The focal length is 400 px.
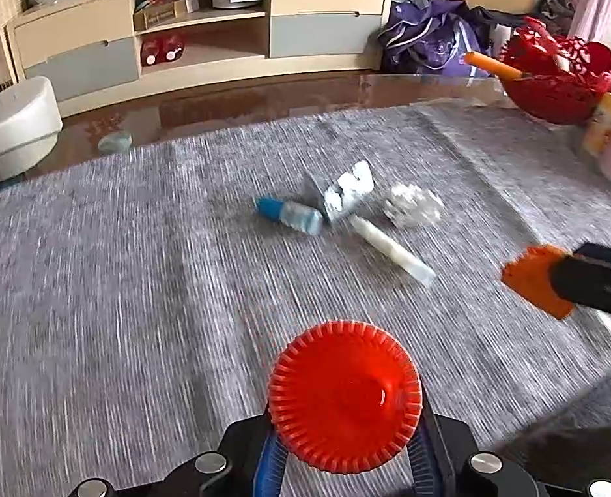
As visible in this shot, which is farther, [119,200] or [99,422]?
[119,200]

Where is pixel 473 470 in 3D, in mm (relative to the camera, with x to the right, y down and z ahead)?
(33, 45, 67)

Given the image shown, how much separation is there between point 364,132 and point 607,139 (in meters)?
0.352

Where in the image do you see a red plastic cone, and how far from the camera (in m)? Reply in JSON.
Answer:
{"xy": [344, 405], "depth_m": 0.090}

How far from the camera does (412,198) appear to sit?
0.328m

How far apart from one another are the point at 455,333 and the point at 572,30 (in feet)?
6.023

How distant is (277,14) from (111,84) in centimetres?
67.1

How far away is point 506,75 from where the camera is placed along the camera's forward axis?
0.503m

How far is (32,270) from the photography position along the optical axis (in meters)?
0.300

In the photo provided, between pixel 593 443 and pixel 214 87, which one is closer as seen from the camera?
pixel 593 443

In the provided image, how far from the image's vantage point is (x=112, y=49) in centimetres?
122.9

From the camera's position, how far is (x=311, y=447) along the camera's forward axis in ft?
0.281

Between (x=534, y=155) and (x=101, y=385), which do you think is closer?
(x=101, y=385)

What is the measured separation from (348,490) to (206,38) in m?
1.789

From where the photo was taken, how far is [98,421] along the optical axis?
0.216 meters

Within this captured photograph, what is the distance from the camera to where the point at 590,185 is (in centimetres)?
41.7

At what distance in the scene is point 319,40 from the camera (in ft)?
4.756

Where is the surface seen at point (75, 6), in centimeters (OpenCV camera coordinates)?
(-83.5, -86.6, 105.9)
